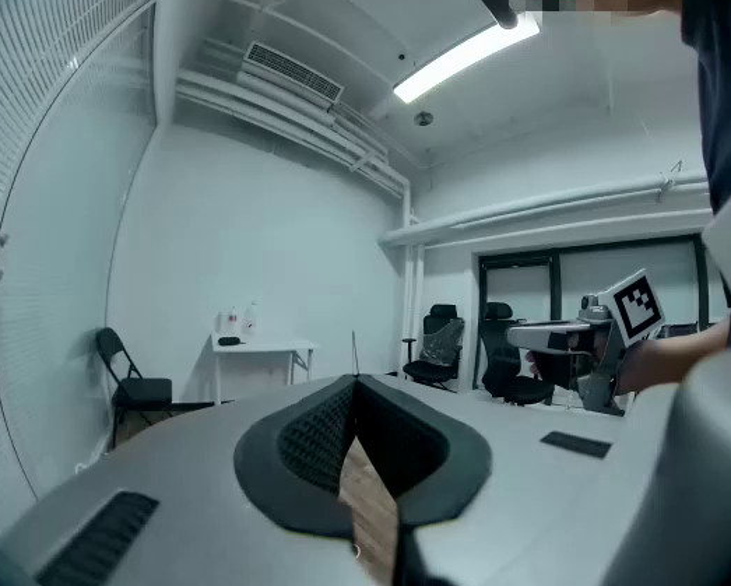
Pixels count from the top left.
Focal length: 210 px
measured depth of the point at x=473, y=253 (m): 2.53
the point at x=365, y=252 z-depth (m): 2.83
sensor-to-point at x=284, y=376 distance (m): 2.10
